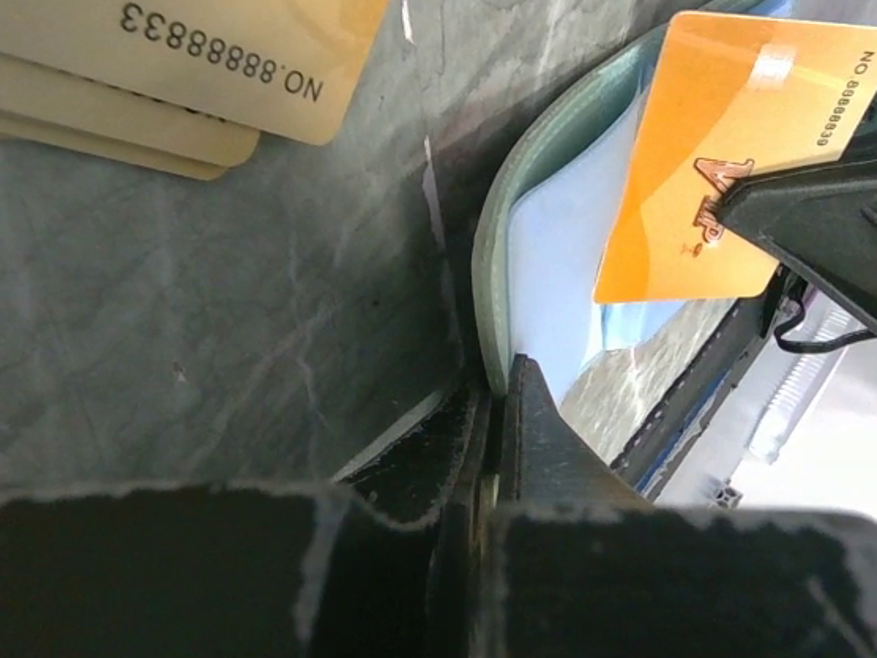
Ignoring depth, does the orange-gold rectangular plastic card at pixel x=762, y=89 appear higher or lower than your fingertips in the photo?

Higher.

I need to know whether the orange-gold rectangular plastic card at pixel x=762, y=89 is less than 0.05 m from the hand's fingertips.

No.

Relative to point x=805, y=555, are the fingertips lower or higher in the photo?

Higher.

